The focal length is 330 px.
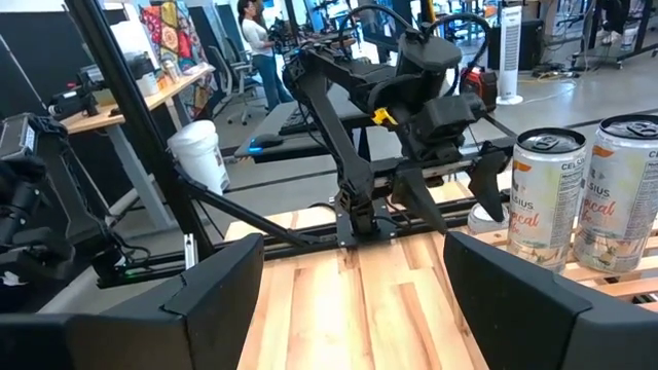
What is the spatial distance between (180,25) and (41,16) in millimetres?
1785

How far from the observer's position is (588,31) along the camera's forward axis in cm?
414.4

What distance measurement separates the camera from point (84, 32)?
503 millimetres

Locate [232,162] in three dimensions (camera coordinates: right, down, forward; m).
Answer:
(-1.024, -0.269, 3.665)

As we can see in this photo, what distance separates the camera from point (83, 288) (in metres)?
2.20

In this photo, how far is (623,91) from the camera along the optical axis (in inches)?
126.32

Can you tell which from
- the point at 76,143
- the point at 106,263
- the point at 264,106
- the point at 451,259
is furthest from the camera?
the point at 264,106

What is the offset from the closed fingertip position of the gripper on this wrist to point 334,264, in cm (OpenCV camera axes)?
(0.9, 14.5, 58.9)

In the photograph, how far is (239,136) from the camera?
421.5cm

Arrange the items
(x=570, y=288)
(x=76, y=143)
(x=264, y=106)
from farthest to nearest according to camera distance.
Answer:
(x=264, y=106) → (x=76, y=143) → (x=570, y=288)

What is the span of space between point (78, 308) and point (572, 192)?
257.6 cm

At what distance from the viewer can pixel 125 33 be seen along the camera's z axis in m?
2.63

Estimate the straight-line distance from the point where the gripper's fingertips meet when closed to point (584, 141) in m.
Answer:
0.29

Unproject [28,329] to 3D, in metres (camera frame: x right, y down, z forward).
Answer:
(-0.031, 0.015, 0.034)

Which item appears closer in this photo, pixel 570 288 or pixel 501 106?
pixel 570 288

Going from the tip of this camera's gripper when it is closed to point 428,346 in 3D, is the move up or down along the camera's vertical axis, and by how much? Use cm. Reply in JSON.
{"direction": "down", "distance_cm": 22.4}

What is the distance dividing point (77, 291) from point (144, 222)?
2.431 feet

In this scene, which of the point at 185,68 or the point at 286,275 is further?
the point at 185,68

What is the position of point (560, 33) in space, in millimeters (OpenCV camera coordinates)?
(3429, -2240, 4758)

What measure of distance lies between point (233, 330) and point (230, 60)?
5563 mm

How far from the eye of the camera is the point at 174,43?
12.789 ft

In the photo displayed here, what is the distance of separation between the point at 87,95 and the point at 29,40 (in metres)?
0.62

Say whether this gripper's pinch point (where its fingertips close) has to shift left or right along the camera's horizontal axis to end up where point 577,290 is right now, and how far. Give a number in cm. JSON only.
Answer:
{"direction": "right", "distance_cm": 4.0}

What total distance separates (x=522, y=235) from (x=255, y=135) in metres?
1.08

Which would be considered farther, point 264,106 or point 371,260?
point 264,106

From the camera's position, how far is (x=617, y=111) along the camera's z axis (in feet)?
9.49

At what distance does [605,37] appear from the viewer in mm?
4151
